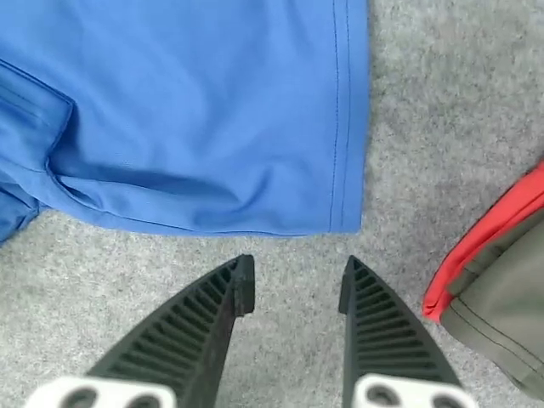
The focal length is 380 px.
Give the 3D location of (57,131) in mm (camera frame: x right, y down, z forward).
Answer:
(-133, -43, 228)

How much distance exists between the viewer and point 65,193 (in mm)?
231

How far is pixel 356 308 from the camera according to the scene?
0.105m

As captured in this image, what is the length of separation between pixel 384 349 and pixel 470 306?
6.33 inches

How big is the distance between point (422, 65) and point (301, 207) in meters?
0.115

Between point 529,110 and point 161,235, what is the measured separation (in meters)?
0.251

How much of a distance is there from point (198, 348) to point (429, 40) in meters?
0.225

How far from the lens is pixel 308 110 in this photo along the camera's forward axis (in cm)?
23.9

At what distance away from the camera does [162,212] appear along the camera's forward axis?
9.41 inches

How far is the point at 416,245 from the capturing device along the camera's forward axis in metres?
0.262

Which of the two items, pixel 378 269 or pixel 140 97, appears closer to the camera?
pixel 140 97

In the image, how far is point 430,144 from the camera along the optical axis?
0.248m

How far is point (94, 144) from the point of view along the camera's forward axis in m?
0.233

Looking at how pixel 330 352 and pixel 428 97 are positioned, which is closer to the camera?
pixel 428 97

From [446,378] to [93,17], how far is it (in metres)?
0.247

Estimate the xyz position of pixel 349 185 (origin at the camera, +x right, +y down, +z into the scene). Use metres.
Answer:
(0.044, -0.012, 0.245)

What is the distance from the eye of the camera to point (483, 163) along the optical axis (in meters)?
0.252

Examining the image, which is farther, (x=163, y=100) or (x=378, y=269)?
(x=378, y=269)

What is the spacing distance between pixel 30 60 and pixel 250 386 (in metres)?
0.252

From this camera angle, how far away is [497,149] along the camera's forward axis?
25.0 cm

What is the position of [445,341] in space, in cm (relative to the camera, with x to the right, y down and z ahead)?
(11.9, 9.9, 27.9)
